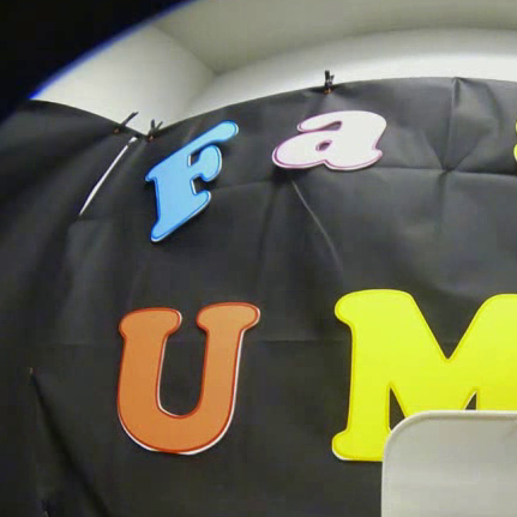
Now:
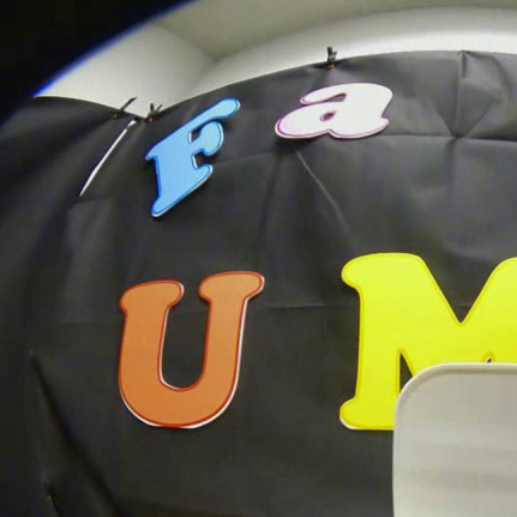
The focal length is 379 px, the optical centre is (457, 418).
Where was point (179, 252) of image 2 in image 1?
[177, 279]
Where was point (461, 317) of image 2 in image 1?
[448, 353]
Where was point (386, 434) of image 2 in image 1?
[376, 467]
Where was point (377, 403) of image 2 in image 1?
[367, 436]
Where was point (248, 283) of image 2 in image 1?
[245, 315]
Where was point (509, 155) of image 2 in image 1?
[497, 189]
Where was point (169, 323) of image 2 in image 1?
[167, 351]
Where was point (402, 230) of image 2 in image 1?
[392, 266]
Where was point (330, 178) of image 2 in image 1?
[324, 210]
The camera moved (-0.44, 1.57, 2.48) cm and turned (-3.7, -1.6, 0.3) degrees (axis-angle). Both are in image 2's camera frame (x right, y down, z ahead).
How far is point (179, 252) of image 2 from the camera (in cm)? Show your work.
Same point in image 1: (177, 279)
Lens distortion: too large to triangulate
Estimated depth ≈ 43.8 cm
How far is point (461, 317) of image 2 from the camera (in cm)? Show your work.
Same point in image 1: (448, 353)
Lens distortion: too large to triangulate
Estimated depth ≈ 51.2 cm
